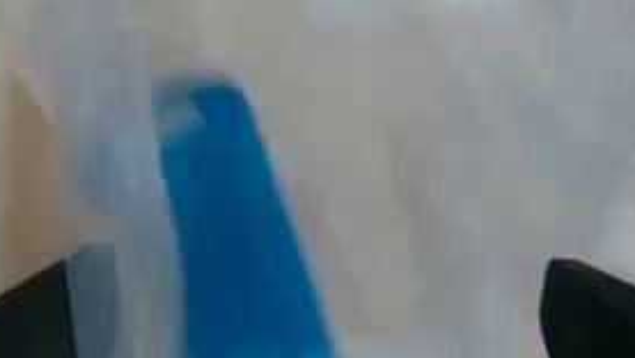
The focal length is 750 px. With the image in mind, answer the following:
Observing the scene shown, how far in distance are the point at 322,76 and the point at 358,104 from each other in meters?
0.022

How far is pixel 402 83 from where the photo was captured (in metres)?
0.373

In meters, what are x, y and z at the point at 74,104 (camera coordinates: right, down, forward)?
(-0.090, -0.027, 0.267)

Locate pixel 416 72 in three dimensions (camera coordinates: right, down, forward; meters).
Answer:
(0.049, -0.055, 0.382)

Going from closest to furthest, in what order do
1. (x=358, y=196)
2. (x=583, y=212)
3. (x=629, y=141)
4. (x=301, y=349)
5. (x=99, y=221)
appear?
(x=301, y=349) → (x=99, y=221) → (x=358, y=196) → (x=583, y=212) → (x=629, y=141)

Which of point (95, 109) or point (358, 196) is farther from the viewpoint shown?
point (358, 196)

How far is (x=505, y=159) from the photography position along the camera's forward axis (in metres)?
0.389

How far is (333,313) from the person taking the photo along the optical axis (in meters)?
0.288

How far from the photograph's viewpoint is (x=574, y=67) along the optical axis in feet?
1.530

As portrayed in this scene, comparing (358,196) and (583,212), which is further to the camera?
(583,212)

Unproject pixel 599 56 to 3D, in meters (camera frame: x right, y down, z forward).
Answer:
(0.180, -0.080, 0.489)

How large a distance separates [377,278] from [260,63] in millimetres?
106

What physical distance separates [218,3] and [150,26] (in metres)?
0.040

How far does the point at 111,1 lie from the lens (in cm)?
29.8

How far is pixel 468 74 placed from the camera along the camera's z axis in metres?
0.405

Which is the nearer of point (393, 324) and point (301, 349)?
point (301, 349)

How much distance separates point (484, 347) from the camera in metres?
0.322

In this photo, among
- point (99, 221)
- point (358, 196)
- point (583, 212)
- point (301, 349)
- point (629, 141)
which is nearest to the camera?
point (301, 349)

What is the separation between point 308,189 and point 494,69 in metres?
0.163

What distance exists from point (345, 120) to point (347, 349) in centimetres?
10.6

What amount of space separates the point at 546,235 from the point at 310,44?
5.95 inches

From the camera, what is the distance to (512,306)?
0.343 meters

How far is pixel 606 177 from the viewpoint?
429mm
